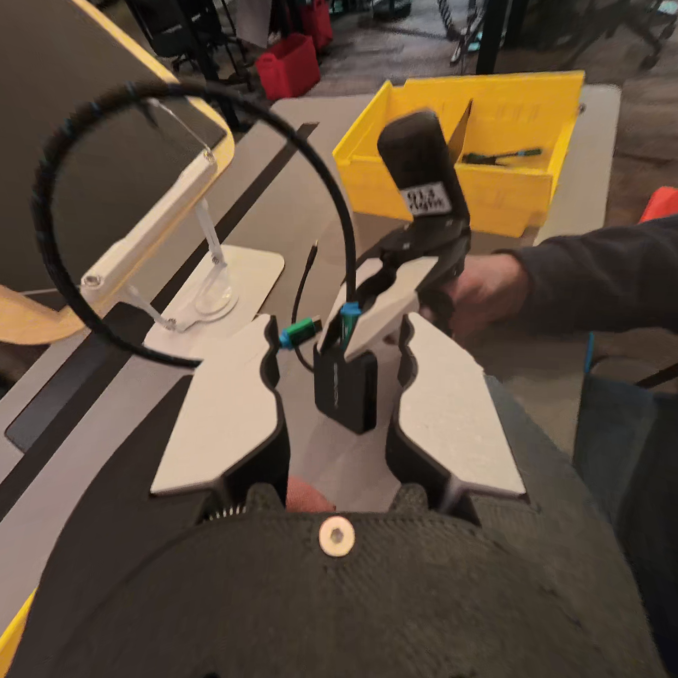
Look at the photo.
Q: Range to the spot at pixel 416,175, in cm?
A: 22.4 centimetres
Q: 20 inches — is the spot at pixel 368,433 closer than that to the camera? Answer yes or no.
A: Yes
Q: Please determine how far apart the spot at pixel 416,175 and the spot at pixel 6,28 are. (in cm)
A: 41.6 centimetres
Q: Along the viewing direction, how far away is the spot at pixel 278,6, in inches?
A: 92.3 inches
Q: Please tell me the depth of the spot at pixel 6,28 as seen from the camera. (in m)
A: 0.271 metres
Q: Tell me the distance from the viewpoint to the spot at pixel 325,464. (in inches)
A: 12.2 inches
